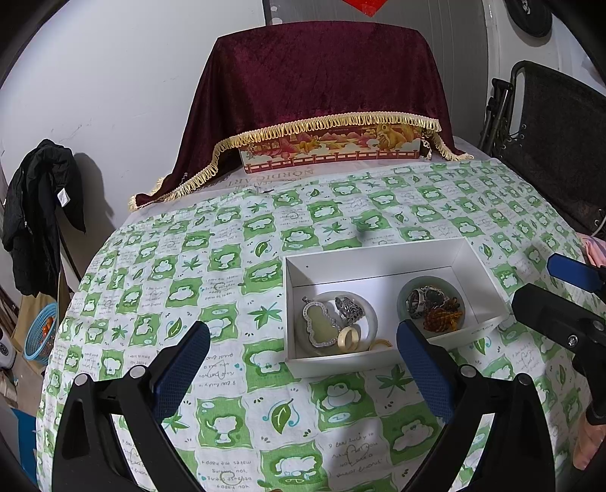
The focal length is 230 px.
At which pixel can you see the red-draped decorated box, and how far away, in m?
[329,148], 0.442 m

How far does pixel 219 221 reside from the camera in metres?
0.334

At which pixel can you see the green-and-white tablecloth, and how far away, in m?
(227, 265), 0.264 m

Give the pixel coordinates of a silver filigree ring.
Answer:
(349, 309)

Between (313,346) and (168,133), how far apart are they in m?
0.744

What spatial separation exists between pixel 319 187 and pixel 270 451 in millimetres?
352

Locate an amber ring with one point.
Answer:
[380, 342]

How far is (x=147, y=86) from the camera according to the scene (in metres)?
0.441

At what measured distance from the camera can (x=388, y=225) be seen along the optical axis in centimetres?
27.5

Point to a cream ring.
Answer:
(350, 336)

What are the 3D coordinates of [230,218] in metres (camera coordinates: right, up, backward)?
(-0.108, 0.057, -0.332)

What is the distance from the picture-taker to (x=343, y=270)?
21.6 centimetres

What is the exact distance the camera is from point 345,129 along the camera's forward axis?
41.1 cm

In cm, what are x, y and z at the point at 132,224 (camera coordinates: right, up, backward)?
(-34.0, 6.4, -37.0)

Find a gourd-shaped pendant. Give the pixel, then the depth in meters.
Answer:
[318, 322], 0.190 meters

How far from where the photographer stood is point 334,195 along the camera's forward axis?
1.127 ft

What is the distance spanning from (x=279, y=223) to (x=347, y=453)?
0.887 feet

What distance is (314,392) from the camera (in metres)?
0.158

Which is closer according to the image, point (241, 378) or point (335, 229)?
point (241, 378)

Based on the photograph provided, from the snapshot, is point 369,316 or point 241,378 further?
point 369,316

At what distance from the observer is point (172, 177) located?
41.8 centimetres

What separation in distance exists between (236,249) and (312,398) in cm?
19.5

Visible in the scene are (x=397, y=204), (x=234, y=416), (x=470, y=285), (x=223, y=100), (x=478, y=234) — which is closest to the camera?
(x=234, y=416)
